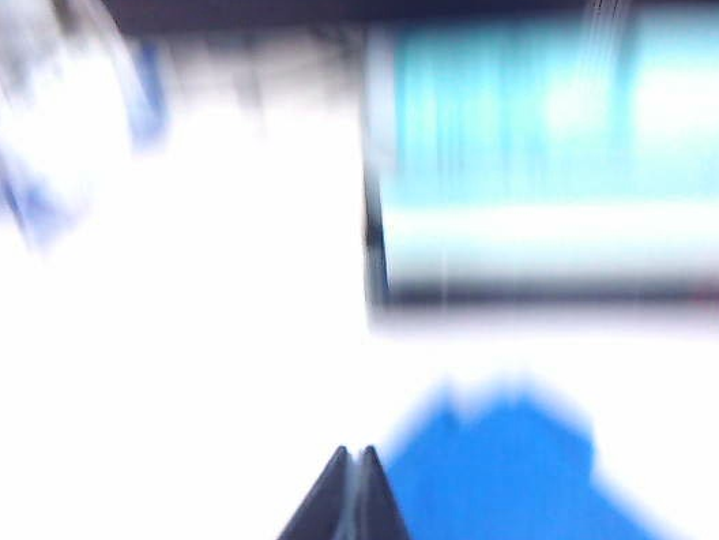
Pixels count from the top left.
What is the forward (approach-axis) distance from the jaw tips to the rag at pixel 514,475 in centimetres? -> 18.2
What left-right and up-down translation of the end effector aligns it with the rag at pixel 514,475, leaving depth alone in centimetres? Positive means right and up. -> (6.8, -25.8)
